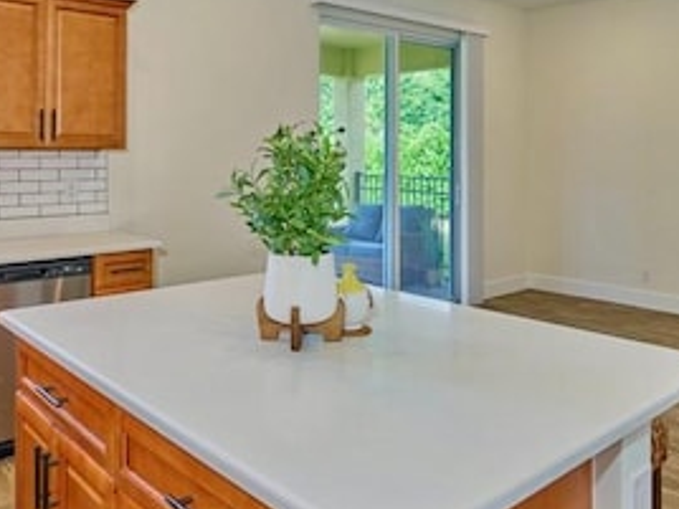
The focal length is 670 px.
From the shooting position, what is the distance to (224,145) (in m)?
4.35

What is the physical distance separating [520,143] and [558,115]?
457 millimetres

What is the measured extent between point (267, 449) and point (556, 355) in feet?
2.60

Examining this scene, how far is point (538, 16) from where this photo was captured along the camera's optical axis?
255 inches

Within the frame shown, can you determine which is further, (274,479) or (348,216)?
(348,216)

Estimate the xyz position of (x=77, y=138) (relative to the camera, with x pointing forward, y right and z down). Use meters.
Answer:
(3.41, -1.35, -0.61)

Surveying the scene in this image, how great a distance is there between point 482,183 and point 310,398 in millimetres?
5180

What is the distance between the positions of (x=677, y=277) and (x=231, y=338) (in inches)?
206

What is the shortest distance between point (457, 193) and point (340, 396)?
499 centimetres

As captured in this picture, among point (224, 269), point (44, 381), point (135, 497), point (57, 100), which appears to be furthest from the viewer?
point (224, 269)

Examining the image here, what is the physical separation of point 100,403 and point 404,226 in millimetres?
4415

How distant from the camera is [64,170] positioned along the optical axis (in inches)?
144

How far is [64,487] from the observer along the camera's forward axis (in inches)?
65.5

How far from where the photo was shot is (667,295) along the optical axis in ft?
19.5

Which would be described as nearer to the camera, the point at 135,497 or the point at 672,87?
the point at 135,497

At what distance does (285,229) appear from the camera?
153 centimetres

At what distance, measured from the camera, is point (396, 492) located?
3.17ft

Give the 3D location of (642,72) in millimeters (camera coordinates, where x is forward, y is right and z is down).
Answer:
(5829, 2677, -1633)

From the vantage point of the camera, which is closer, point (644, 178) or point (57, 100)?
point (57, 100)

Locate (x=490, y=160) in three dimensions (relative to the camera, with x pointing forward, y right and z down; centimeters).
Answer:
(630, 142, -91)

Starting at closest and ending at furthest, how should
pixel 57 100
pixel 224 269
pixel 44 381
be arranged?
pixel 44 381 < pixel 57 100 < pixel 224 269

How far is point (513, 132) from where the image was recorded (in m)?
6.56

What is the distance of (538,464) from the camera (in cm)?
106
